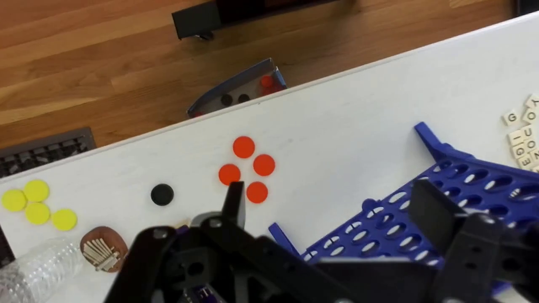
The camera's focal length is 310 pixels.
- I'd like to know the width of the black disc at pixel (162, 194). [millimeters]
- 35mm
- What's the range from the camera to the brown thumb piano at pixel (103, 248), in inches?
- 17.6in
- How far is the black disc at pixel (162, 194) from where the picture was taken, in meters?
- 0.454m
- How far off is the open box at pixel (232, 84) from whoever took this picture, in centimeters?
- 83.4cm
